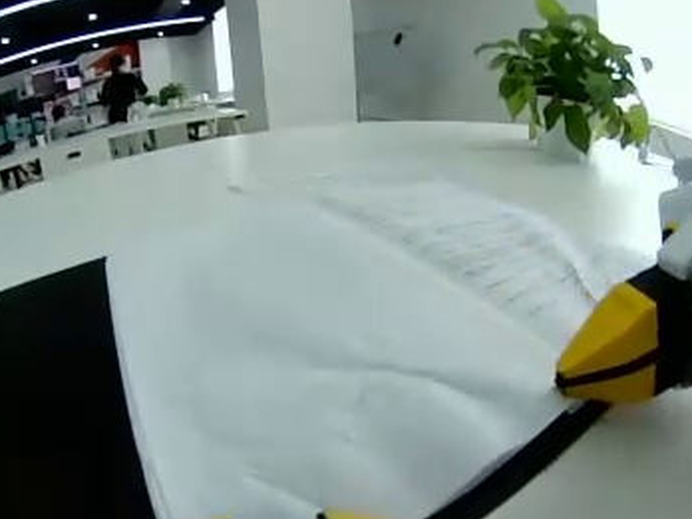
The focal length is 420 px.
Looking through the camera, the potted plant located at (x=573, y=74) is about 70.6 cm away.
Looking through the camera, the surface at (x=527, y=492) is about 12.3 cm away.
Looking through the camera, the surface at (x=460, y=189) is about 44.0 cm away.
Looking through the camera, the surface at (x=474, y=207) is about 37.2 cm away.
